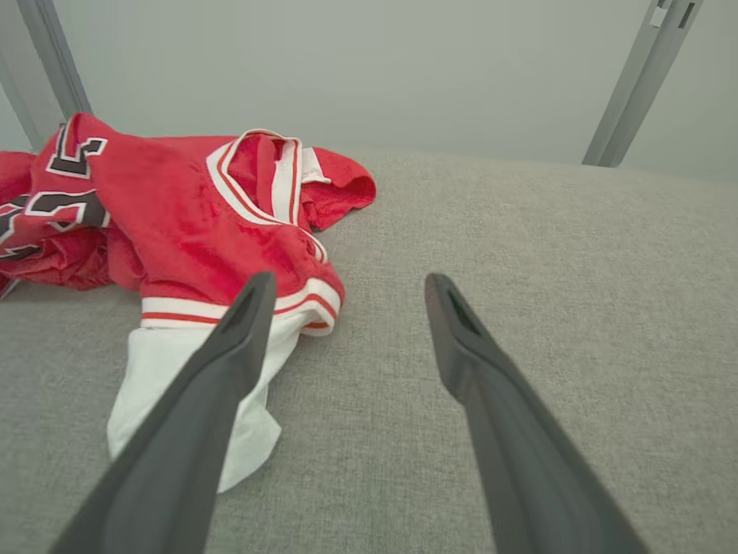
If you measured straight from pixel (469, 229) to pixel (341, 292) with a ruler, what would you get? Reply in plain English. Roughly 14 cm.
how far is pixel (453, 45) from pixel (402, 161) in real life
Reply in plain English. Around 34 cm.
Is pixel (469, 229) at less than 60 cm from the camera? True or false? true
